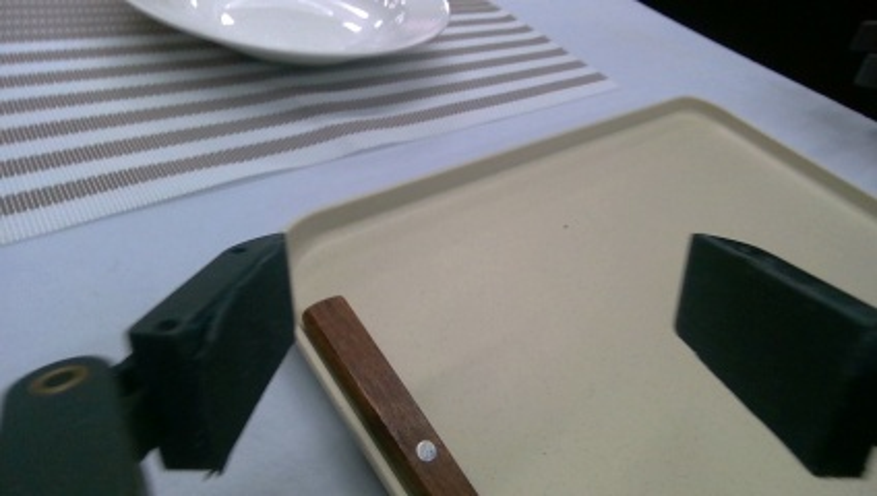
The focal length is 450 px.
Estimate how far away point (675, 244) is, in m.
0.245
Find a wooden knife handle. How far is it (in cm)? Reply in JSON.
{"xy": [387, 408], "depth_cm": 13.2}
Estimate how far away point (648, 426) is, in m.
0.164
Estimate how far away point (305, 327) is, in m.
0.149
